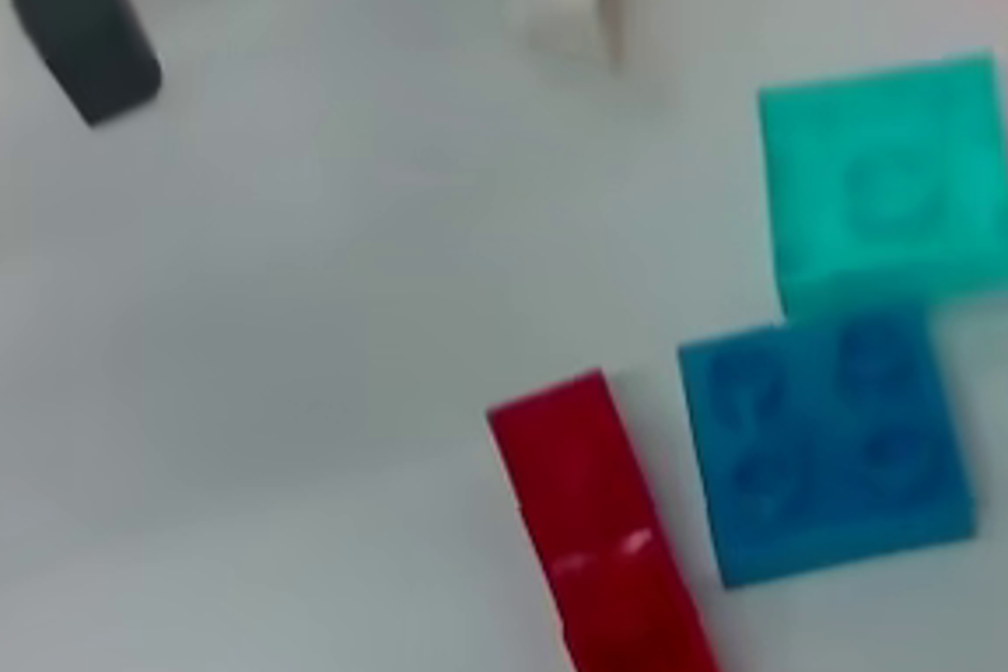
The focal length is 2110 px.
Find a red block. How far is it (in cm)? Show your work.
Pixel: (631, 628)
Endpoints: (549, 586), (667, 541)
Apparent size = sqrt((667 - 549)^2 + (586 - 541)^2) = 126 px
Real size ≈ 1.5 cm
Distance from the camera = focal length * real size / apparent size = 2110 * 1.5 / 126 = 25.1 cm
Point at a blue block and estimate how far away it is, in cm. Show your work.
Pixel: (820, 418)
Endpoints: (701, 467), (951, 415)
Apparent size = sqrt((951 - 701)^2 + (467 - 415)^2) = 255 px
Real size ≈ 3.1 cm
Distance from the camera = focal length * real size / apparent size = 2110 * 3.1 / 255 = 25.7 cm
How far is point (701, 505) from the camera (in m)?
0.269
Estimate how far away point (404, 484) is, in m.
0.279
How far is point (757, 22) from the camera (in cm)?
30.9
